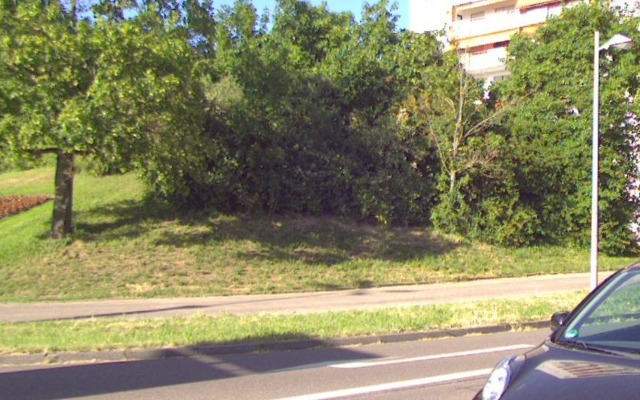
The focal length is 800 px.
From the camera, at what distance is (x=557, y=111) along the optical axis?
3380 cm

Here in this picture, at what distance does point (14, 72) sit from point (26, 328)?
1060cm

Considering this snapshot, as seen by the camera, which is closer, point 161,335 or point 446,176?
point 161,335

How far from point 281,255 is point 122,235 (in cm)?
476

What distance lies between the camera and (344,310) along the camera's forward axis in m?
16.1

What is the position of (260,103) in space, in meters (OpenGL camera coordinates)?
(-1.90, 3.02, -26.68)

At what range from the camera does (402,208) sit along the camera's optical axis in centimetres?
2880

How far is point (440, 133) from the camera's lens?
30135 mm

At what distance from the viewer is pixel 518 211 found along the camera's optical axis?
29.6 meters

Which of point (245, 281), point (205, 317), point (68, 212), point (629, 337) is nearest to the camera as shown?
point (629, 337)

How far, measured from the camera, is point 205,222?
1006 inches

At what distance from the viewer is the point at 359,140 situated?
29705mm

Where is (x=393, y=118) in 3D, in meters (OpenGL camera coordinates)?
(2.80, 2.94, -30.12)

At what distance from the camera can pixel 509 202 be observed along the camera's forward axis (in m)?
29.8

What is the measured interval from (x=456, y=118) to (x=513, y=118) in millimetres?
4055

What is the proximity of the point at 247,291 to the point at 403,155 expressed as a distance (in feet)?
34.5

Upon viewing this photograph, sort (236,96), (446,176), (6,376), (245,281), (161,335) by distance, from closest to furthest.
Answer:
(6,376) → (161,335) → (245,281) → (446,176) → (236,96)

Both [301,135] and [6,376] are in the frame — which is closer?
[6,376]

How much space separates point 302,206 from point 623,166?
13.9 metres

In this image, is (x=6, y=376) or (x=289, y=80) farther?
(x=289, y=80)

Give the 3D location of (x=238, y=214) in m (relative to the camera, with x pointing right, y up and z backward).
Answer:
(-2.59, -0.48, -26.47)

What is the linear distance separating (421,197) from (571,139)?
7790 mm

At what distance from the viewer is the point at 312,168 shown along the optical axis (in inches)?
1100
